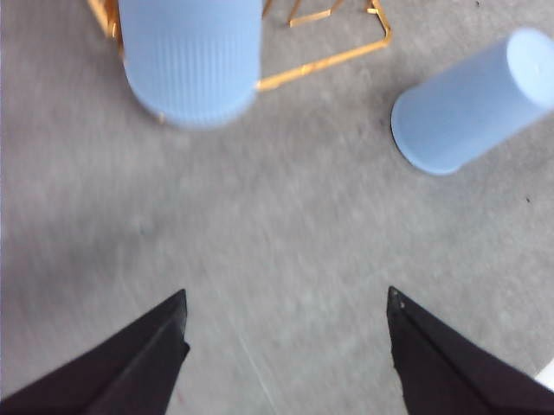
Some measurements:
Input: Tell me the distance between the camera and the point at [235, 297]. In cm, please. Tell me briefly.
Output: Roughly 27.3 centimeters from the viewpoint.
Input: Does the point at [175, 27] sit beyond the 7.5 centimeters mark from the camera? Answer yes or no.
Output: yes
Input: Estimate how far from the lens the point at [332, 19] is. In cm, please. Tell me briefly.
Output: Close to 35.1 centimeters.
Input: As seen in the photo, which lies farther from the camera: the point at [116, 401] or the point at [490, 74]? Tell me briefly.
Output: The point at [490, 74] is deeper.
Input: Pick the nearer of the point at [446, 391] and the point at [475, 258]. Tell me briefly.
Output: Pretty sure it's the point at [446, 391].
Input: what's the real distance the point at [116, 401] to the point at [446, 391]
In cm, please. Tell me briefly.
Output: roughly 6.9 centimeters
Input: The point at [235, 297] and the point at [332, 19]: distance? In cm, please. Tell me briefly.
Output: roughly 25.4 centimeters
